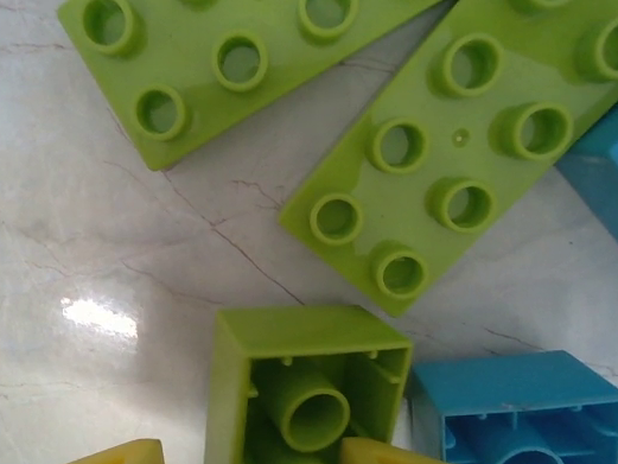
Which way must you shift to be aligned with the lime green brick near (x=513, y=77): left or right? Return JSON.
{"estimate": "right"}

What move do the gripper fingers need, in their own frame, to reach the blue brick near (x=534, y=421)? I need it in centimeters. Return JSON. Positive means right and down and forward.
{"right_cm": 5.6, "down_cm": -0.9, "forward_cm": 0.2}

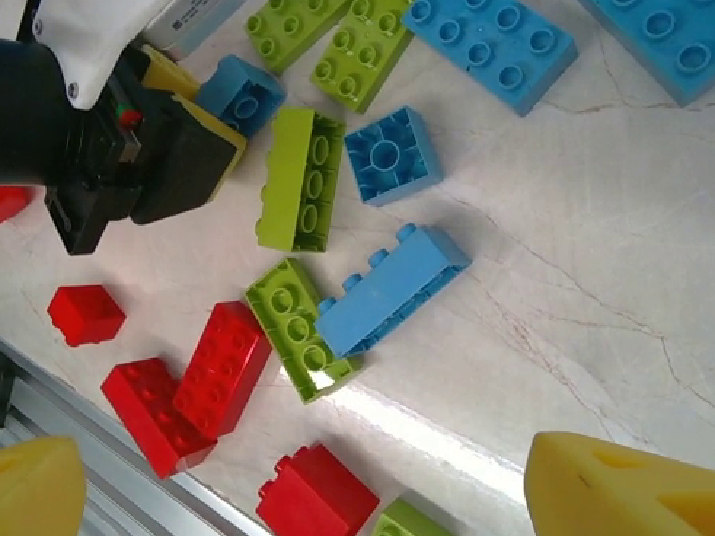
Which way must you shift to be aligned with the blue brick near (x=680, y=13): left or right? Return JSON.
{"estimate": "right"}

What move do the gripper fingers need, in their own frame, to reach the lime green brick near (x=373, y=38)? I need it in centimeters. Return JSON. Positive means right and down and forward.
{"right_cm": 3.4, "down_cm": -4.3, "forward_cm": 20.7}

